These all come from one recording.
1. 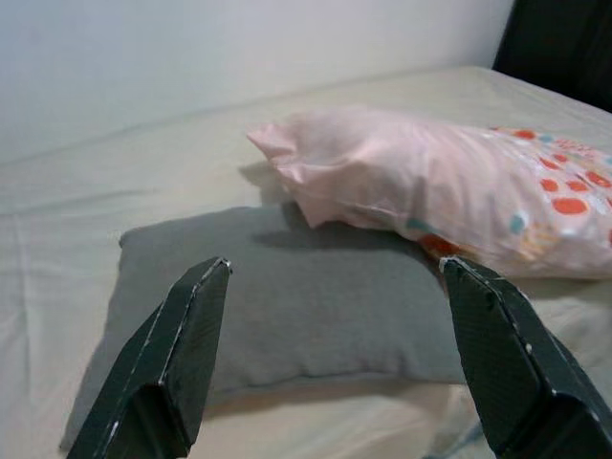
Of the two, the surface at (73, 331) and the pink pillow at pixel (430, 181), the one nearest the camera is the pink pillow at pixel (430, 181).
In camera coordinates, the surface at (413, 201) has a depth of 0.389 meters.
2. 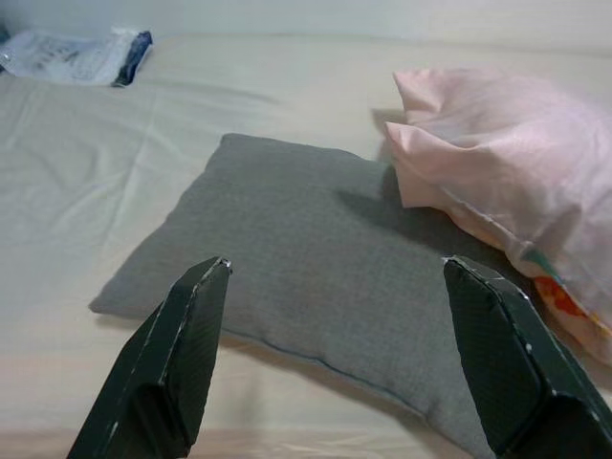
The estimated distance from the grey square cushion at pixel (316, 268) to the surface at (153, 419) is 0.268 meters.
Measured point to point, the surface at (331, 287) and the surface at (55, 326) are 0.341 meters apart.
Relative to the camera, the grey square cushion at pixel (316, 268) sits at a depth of 0.335 meters.
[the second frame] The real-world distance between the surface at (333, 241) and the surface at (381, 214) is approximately 0.052 meters.
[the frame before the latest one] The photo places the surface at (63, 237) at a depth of 0.667 meters.
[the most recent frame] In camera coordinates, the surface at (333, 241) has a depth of 0.345 meters.
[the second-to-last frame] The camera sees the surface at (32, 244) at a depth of 0.662 meters.
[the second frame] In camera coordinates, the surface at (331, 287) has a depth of 0.328 meters.
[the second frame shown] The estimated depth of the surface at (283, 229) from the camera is 0.356 meters.
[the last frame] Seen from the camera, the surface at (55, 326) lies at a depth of 0.450 meters.
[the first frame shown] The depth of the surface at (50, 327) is 0.537 meters.
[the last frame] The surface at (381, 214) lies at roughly 0.359 meters from the camera.
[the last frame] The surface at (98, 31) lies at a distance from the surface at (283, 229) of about 0.828 meters.
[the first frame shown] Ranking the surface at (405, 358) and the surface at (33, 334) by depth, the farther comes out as the surface at (33, 334).
